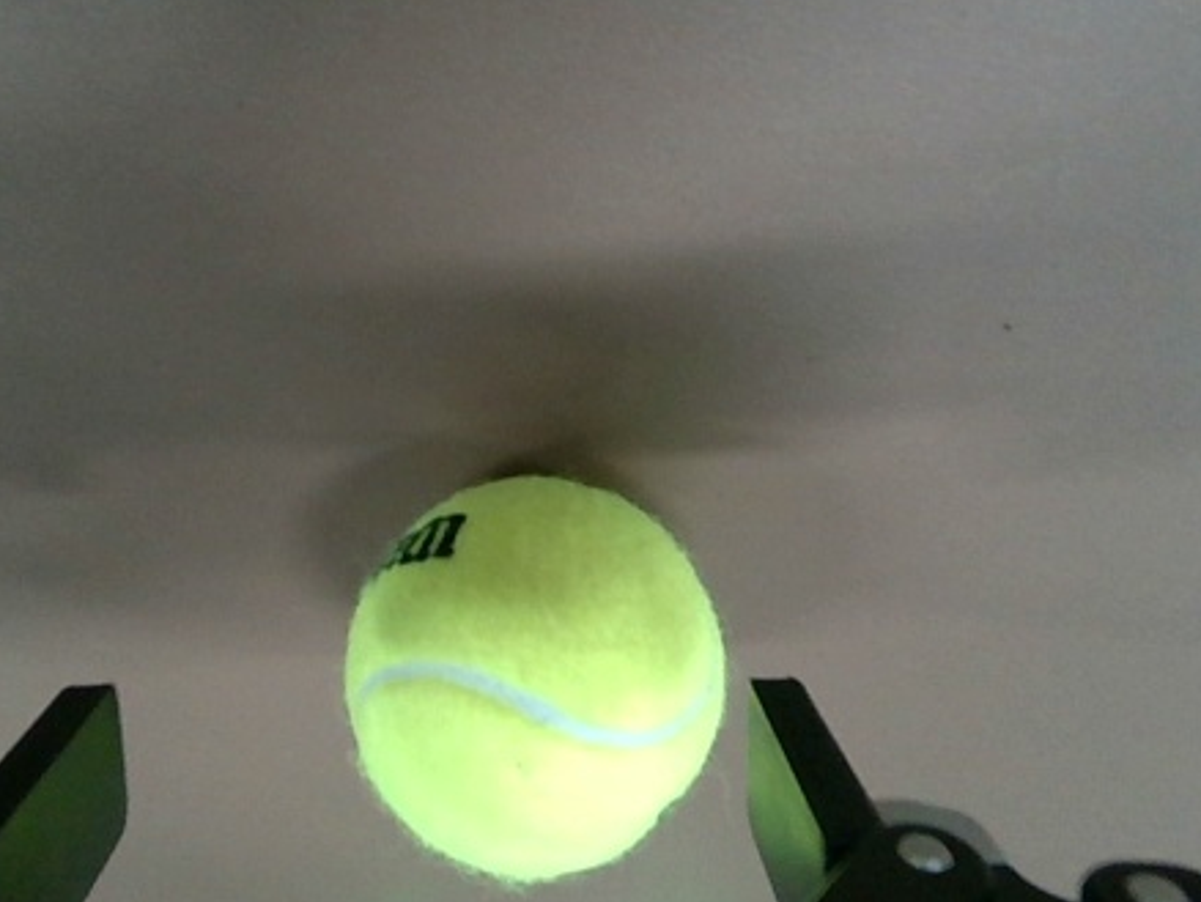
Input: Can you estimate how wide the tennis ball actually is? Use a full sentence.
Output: The physical width of the tennis ball comes out to 67 millimeters.
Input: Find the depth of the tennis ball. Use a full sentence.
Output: Along the camera's viewing axis, the tennis ball is 167 millimeters out.
